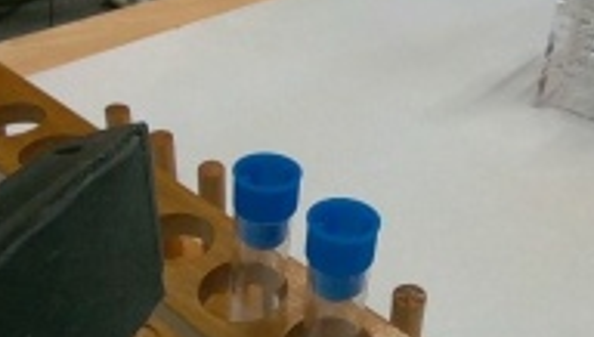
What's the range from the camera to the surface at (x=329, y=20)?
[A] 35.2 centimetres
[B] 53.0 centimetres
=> [B] 53.0 centimetres
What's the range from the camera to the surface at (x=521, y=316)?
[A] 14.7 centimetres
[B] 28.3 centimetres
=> [B] 28.3 centimetres
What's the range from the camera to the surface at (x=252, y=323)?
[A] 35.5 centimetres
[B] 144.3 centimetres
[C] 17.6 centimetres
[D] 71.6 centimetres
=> [C] 17.6 centimetres
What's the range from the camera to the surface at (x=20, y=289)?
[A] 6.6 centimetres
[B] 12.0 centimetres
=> [A] 6.6 centimetres
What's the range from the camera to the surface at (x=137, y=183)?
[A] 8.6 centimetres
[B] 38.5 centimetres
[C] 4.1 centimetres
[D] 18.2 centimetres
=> [A] 8.6 centimetres
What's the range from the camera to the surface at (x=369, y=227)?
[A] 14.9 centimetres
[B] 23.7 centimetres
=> [A] 14.9 centimetres
